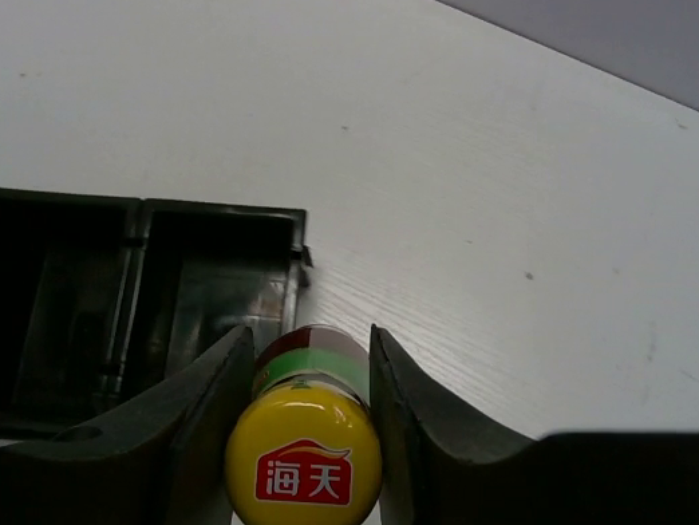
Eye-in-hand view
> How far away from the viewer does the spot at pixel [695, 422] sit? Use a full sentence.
Relative to the camera, the spot at pixel [695, 422] sits at a depth of 40.6 centimeters.
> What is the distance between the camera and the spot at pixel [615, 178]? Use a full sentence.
The spot at pixel [615, 178] is at a depth of 46.7 centimeters.
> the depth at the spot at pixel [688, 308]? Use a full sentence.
Judging by eye, the spot at pixel [688, 308] is 43.3 centimeters from the camera.
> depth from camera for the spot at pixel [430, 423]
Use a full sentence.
The depth of the spot at pixel [430, 423] is 8.0 centimeters.
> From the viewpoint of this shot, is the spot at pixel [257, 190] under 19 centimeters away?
No.
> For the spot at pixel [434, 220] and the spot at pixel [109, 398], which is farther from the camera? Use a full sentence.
Between the spot at pixel [434, 220] and the spot at pixel [109, 398], the greater distance from the camera belongs to the spot at pixel [434, 220].
